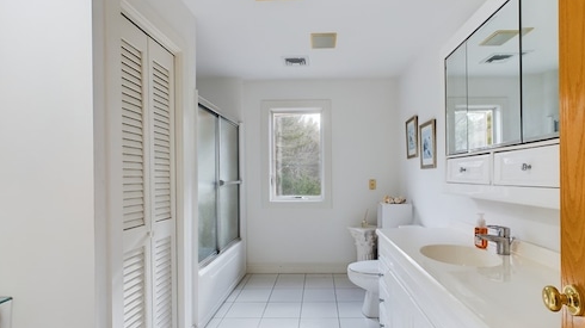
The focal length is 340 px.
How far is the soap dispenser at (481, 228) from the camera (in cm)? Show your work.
Opposite edges: (481, 212), (481, 249)
Actual span: about 18.8 cm
Span in the image = 249 - 212 = 37 px
Distance = focal length * actual span / span in the image = 340 * 18.8 / 37 = 172.8 cm
